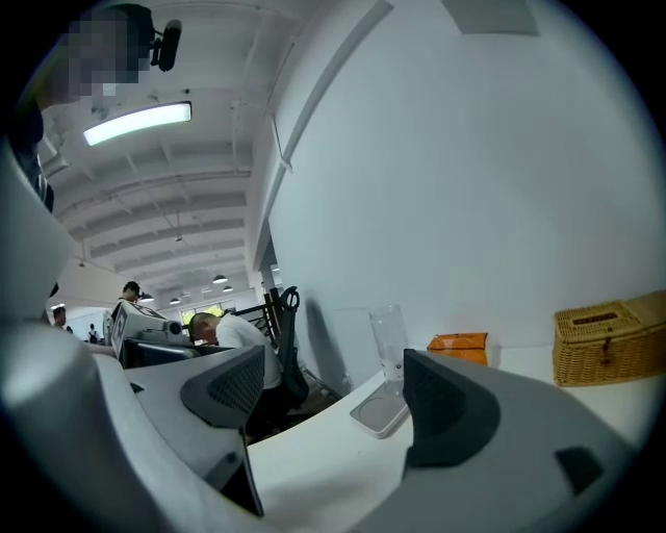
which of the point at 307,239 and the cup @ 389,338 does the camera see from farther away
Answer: The point at 307,239, it's more distant.
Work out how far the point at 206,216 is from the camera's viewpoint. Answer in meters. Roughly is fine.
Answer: The depth is 3.30 m.
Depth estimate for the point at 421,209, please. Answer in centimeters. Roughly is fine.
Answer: The depth is 41 cm.
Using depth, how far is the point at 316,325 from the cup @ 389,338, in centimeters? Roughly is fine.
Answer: ~110 cm
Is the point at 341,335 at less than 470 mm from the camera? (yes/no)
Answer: no
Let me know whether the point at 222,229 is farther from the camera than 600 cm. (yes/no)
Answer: no
